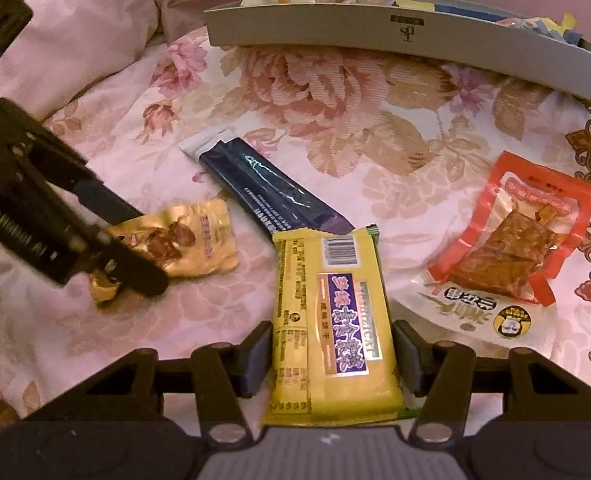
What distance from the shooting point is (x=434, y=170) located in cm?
22.5

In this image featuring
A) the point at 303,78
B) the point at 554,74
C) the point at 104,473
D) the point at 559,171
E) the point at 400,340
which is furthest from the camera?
the point at 303,78

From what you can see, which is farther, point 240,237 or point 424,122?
point 424,122

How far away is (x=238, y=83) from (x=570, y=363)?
345 mm

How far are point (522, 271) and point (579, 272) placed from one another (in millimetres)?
48

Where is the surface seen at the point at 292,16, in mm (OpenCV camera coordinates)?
(-6, -175, 236)

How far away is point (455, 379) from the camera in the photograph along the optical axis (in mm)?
71

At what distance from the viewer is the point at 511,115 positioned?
0.723 feet

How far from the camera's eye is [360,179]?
0.759 ft

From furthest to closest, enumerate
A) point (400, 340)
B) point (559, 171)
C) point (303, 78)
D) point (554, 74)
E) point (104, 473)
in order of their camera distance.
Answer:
point (303, 78) > point (559, 171) > point (554, 74) > point (400, 340) > point (104, 473)

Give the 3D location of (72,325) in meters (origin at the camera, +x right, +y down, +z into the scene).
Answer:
(-0.126, 0.047, 0.164)

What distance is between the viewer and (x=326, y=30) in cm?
23.4

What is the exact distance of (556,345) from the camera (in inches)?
4.91

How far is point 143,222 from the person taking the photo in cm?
19.8

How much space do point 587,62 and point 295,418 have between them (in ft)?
0.88

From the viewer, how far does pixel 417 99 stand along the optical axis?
243 mm

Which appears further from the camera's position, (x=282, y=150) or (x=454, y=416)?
(x=282, y=150)

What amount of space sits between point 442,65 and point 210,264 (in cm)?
22.0

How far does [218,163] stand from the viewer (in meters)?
0.25

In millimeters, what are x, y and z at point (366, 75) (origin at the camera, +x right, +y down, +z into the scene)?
(55, -133, 257)

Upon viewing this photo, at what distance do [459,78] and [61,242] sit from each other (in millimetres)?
273

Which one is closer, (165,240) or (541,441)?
(541,441)

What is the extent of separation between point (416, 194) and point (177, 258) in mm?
150
